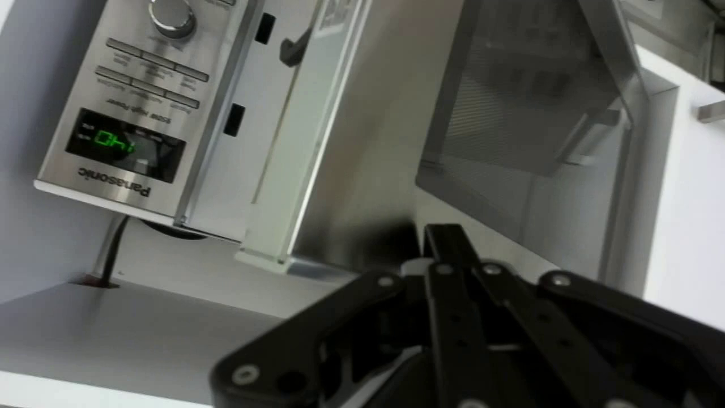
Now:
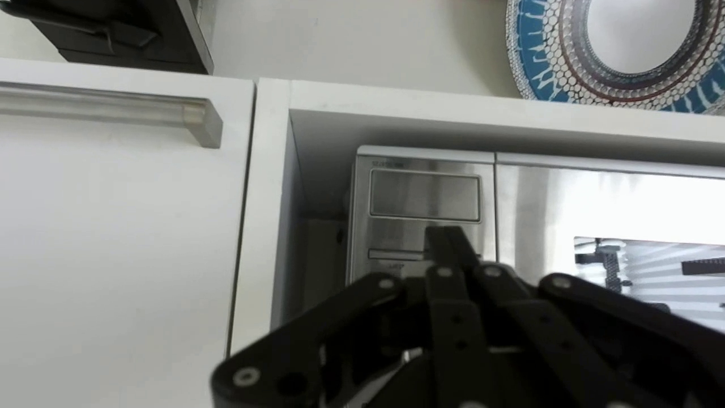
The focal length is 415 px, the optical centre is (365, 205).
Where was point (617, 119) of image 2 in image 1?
out of view
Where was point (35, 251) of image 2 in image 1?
out of view
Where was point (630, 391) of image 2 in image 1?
on the gripper
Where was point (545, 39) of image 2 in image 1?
out of view
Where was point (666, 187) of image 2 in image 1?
out of view
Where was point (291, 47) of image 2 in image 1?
out of view
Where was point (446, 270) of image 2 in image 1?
on the gripper
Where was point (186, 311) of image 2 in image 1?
out of view
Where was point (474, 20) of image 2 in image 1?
out of view
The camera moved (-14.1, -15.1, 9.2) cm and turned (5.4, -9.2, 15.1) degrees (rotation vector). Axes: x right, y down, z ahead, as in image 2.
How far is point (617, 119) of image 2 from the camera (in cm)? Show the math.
In image 1: out of view, so can't triangulate
Depth: about 26.6 cm
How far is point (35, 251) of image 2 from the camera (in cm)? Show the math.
In image 1: out of view, so can't triangulate
Depth: about 21.3 cm
